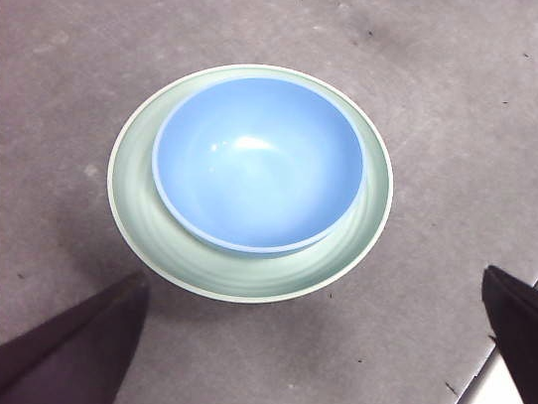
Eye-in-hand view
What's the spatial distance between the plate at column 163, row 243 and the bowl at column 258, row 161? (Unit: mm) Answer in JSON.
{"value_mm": 107}

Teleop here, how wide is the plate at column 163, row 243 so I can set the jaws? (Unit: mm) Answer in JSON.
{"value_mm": 172}

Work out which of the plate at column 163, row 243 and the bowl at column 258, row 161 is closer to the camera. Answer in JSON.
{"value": "plate"}

